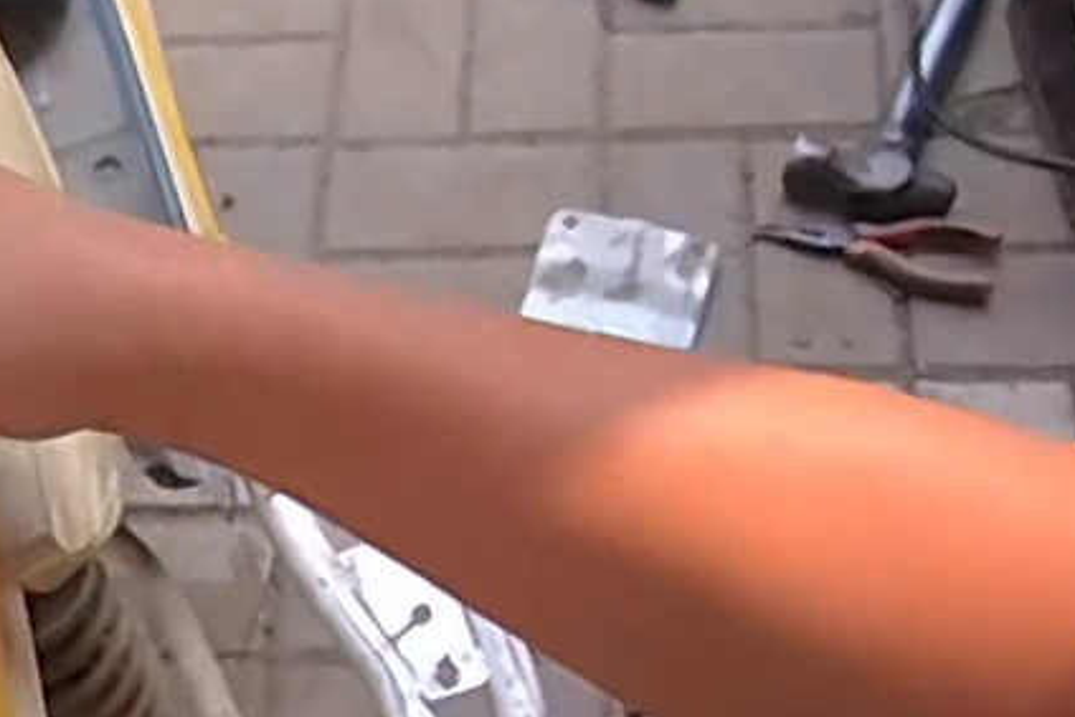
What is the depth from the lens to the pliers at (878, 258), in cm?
96.8
